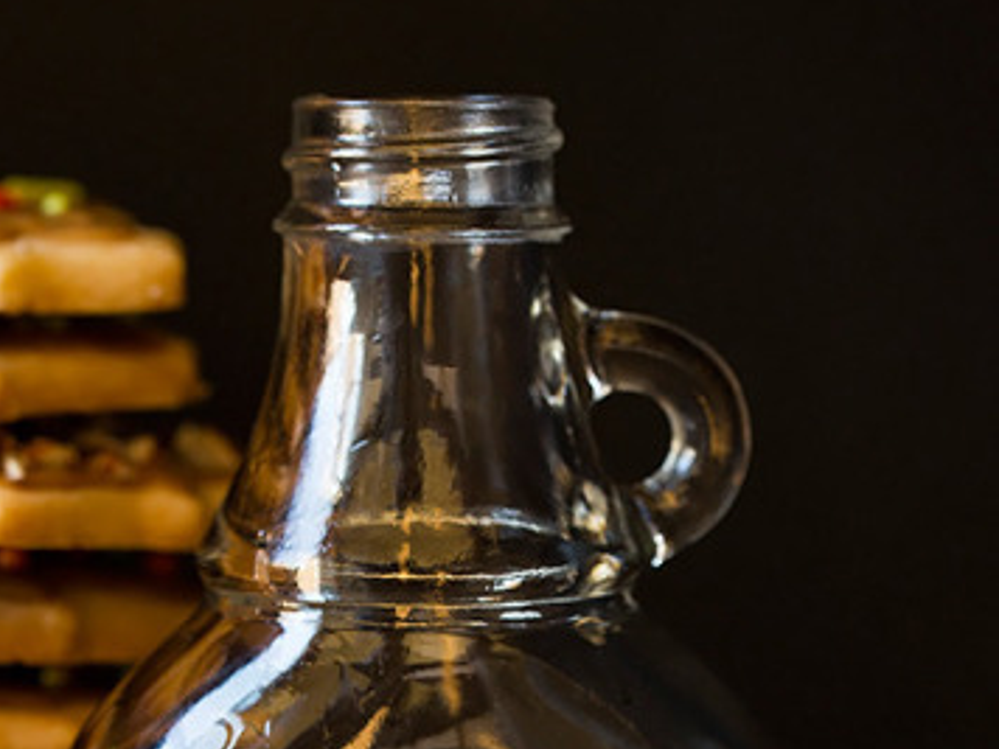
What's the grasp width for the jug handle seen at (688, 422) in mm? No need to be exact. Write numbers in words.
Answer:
seventeen millimetres
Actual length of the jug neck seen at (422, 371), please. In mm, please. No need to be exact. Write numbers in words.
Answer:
fifty-two millimetres
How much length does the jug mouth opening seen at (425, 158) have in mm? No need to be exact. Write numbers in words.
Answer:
twenty-eight millimetres
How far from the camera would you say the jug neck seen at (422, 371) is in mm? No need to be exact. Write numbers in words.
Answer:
four hundred eighty millimetres
